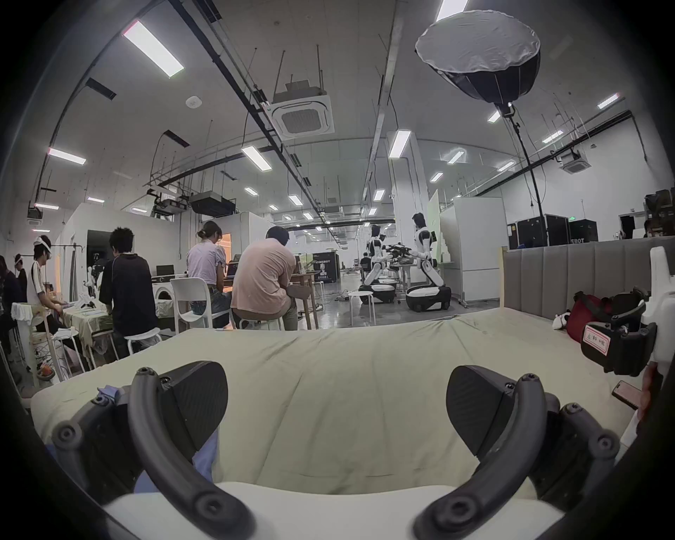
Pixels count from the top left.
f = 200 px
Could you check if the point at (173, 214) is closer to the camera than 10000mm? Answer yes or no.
yes
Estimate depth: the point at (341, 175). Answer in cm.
About 744.2cm from the camera.
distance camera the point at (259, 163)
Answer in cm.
The depth is 407.6cm.
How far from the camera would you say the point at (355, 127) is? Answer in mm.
Roughly 5067mm.
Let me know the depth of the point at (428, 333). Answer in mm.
806mm.
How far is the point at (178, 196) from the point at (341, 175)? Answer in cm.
I'd say 619.3cm.
